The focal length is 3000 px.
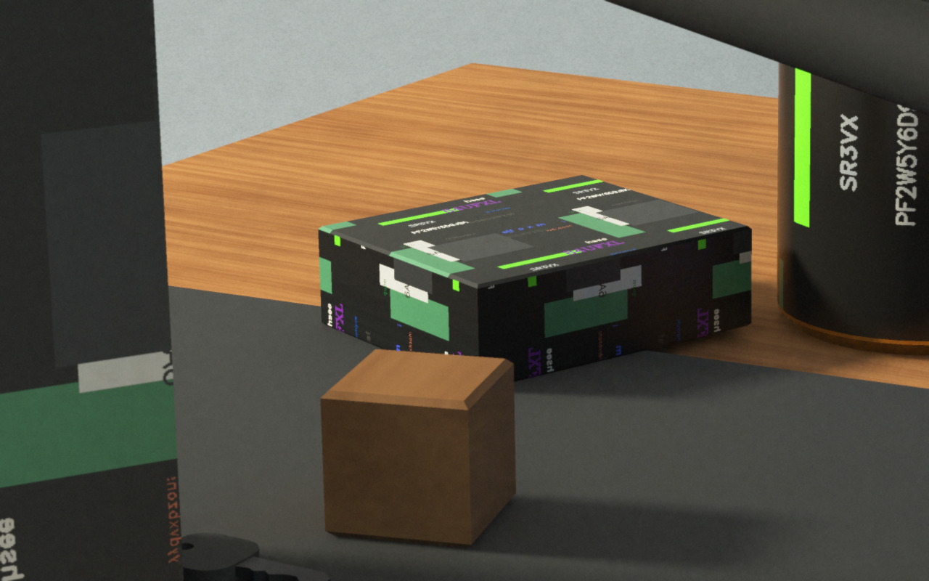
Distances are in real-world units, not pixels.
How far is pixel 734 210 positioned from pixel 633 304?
0.505 ft

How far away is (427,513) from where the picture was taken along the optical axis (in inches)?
24.67

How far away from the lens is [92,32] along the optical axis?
1.717 ft

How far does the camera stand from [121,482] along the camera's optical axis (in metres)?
0.547

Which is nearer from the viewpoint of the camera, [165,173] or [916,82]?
[916,82]

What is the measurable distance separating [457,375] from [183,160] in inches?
13.97

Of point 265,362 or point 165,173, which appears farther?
point 165,173

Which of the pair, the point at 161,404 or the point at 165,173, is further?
the point at 165,173

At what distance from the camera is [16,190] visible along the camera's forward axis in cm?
52.5

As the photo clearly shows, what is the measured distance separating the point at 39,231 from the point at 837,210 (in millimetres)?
279

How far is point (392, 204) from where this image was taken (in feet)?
2.997

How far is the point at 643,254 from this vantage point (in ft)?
2.456

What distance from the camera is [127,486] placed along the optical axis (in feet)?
1.796

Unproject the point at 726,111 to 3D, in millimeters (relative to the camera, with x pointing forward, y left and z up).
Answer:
(1024, -89, 61)

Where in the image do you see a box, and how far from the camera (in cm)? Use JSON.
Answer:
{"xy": [537, 275], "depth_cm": 73.1}

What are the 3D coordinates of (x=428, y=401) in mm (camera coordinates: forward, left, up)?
(620, 7, -23)

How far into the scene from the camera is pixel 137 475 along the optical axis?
0.548 metres
